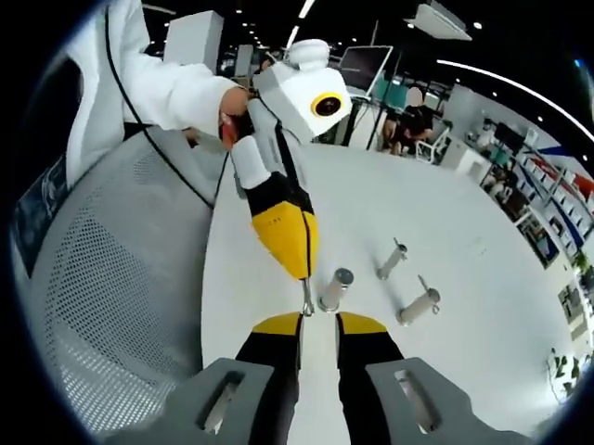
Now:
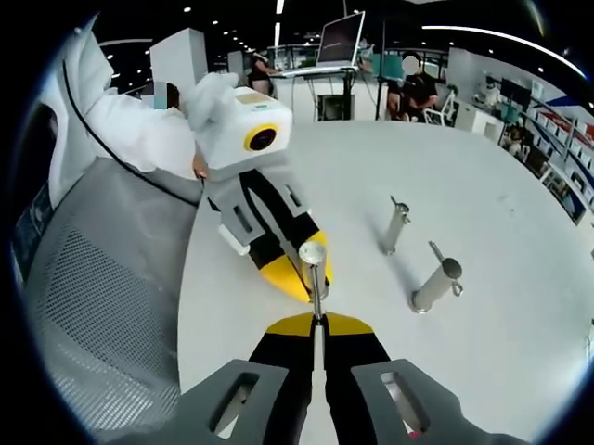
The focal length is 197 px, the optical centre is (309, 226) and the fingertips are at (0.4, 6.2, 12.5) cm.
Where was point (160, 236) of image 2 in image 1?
[176, 233]
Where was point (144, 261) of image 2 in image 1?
[159, 258]
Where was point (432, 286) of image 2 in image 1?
[415, 306]
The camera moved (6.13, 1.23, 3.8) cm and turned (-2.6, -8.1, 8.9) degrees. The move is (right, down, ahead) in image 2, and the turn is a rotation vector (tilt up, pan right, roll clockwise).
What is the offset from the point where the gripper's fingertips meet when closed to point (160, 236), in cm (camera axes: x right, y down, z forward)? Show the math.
In image 1: (176, 233)
Lens distortion: too large to triangulate
Depth by eye ≈ 22.0 cm
Right of the camera ≈ -21.1 cm
Down from the camera ≈ 1.5 cm
Offset = (right, down, depth) - fingertips = (-21.1, 1.5, 22.0) - (0.4, 6.2, 12.5) = (-21.5, -4.7, 9.5) cm
Between the fingers? no
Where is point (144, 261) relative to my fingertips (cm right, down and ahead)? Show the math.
In image 1: (159, 258)
Lens distortion: too large to triangulate
Depth by eye ≈ 18.8 cm
Right of the camera ≈ -21.7 cm
Down from the camera ≈ 4.7 cm
Offset = (right, down, depth) - fingertips = (-21.7, 4.7, 18.8) - (0.4, 6.2, 12.5) = (-22.1, -1.5, 6.3) cm
Between the fingers? no
